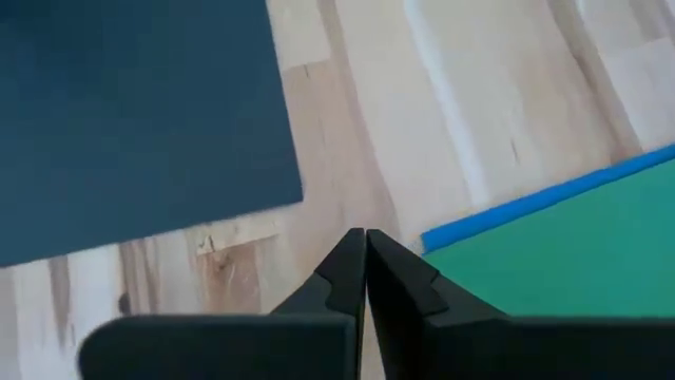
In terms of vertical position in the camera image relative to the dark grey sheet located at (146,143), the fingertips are further down.
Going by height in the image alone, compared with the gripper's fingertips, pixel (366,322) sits lower.
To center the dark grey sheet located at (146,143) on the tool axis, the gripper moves 108 mm to the left and 17 mm up.
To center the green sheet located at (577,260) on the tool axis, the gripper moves 98 mm to the right and 28 mm down.
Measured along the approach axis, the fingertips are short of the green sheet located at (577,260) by 37 mm.
